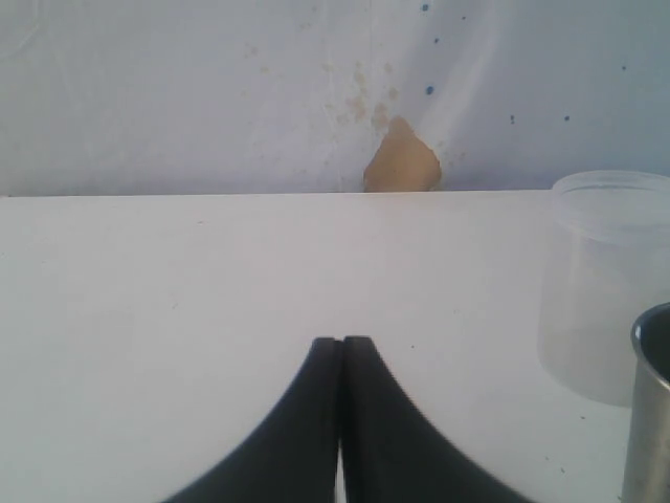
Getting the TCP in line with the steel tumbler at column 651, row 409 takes 13.4 centimetres to the right and 7.8 centimetres down.
